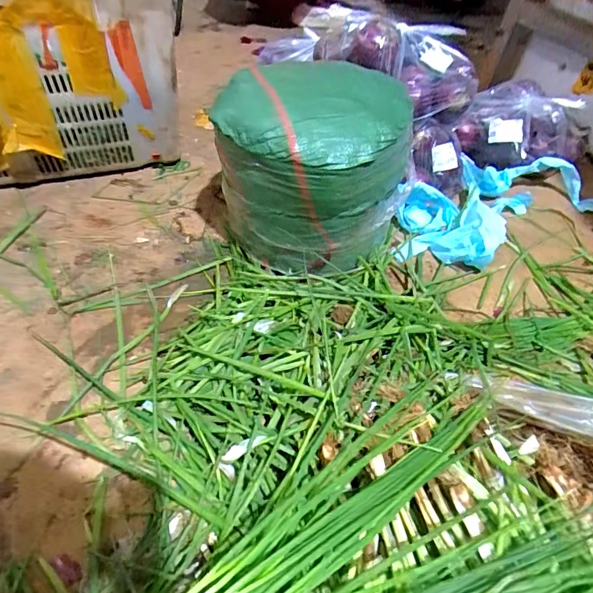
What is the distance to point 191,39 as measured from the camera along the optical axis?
1.027 metres

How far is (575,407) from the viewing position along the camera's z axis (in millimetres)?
504

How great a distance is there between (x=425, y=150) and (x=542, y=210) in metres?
0.320

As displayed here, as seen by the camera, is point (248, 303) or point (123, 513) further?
point (248, 303)

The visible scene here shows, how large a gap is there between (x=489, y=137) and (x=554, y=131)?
127mm

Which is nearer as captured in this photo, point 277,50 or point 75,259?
point 75,259

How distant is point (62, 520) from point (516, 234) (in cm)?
86.7

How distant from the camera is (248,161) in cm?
58.0

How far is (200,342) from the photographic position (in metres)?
0.564

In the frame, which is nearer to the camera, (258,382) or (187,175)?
(258,382)

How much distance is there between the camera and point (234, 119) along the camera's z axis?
563 millimetres

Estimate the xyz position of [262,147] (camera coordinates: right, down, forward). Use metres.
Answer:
(-0.044, -0.195, 0.542)

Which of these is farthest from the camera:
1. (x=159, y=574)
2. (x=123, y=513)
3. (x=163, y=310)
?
(x=163, y=310)

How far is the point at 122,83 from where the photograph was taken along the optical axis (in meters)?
0.725

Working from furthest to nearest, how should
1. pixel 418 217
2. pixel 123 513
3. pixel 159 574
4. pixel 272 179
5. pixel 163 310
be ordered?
1. pixel 418 217
2. pixel 163 310
3. pixel 272 179
4. pixel 123 513
5. pixel 159 574

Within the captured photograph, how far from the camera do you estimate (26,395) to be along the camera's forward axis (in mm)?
539

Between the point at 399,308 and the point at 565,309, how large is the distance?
0.299 metres

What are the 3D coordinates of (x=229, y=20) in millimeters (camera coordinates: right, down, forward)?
(-249, -1025, 1534)

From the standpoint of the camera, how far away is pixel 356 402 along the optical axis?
508 mm

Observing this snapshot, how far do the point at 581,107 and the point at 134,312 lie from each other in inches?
40.18

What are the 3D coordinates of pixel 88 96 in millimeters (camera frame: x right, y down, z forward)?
(-364, -350, 723)

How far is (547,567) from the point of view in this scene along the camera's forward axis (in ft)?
1.187

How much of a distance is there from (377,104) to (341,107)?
54 mm
